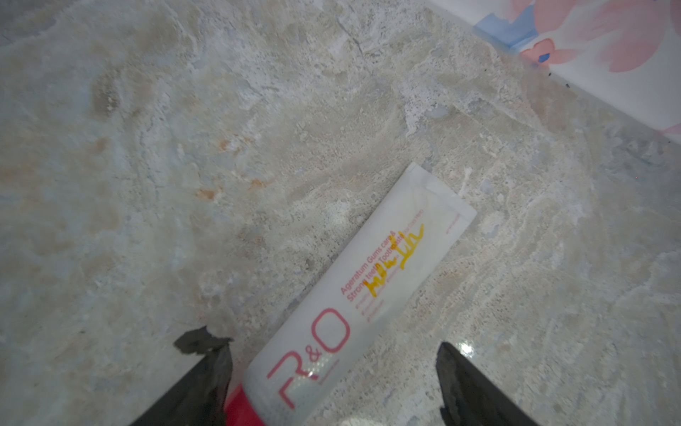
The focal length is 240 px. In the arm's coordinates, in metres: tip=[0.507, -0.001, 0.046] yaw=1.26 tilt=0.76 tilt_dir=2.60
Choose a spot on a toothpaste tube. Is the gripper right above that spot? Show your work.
Toothpaste tube: at (360, 294)
Going straight down, the gripper lands at: (328, 339)
Offset right in the image: about 0.018 m
Offset up in the image: about 0.018 m
Image right, in the arm's axes = (cos(yaw), sin(yaw)) = (cos(1.26), sin(1.26)) = (0.306, 0.952)
Image up, in the arm's axes = (-sin(yaw), cos(yaw)) = (-0.952, 0.306)
Move = offset right * image right + offset up * image up = 0.018 * (0.306, 0.952) + 0.018 * (-0.952, 0.306) = (-0.012, 0.023) m
New position = tip + move = (0.507, -0.001) + (-0.012, 0.023) = (0.495, 0.022) m
Length of the move = sqrt((-0.012)^2 + 0.023^2) = 0.026 m
Lined up (within 0.02 m)? 0.026 >= 0.02, so no
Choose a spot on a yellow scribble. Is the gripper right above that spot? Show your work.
Yellow scribble: at (398, 258)
Going straight down, the gripper lands at: (328, 339)
Offset right in the image: about 0.043 m
Offset up in the image: about 0.037 m
Image right, in the arm's axes = (cos(yaw), sin(yaw)) = (cos(1.26), sin(1.26)) = (0.306, 0.952)
Image up, in the arm's axes = (-sin(yaw), cos(yaw)) = (-0.952, 0.306)
Move = offset right * image right + offset up * image up = 0.043 * (0.306, 0.952) + 0.037 * (-0.952, 0.306) = (-0.022, 0.052) m
New position = tip + move = (0.507, -0.001) + (-0.022, 0.052) = (0.485, 0.051) m
Length of the move = sqrt((-0.022)^2 + 0.052^2) = 0.056 m
Lined up (within 0.02 m)? 0.056 >= 0.02, so no
